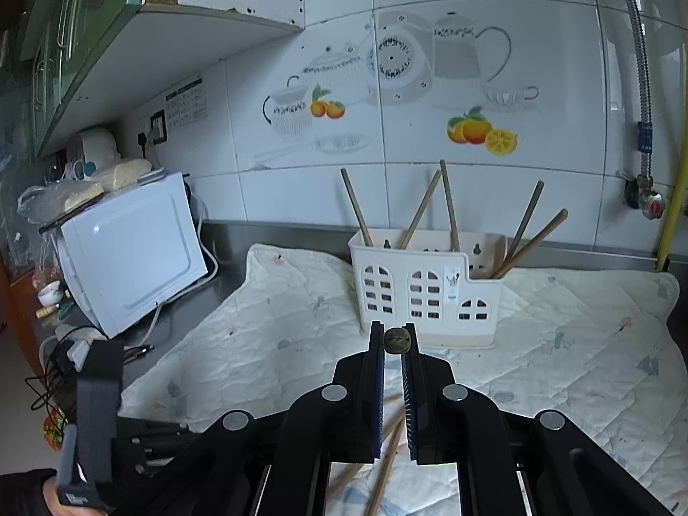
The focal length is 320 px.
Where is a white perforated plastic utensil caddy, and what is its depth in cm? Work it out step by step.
Position in the image: (424, 284)
Opposite edges: (355, 284), (501, 292)
Size in the image = sqrt((501 - 355)^2 + (292 - 284)^2) = 146 px
Real size: about 18.5 cm
Depth = focal length * real size / size in the image = 320 * 18.5 / 146 = 40.5 cm
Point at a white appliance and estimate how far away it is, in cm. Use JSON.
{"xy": [130, 249], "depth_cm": 45.5}
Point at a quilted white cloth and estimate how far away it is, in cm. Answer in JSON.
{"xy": [584, 344], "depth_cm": 36.9}
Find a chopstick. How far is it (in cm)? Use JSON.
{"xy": [364, 231], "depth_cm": 42.8}
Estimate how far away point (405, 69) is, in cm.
40.2
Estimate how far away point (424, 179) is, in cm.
46.5
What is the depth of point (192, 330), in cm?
48.1
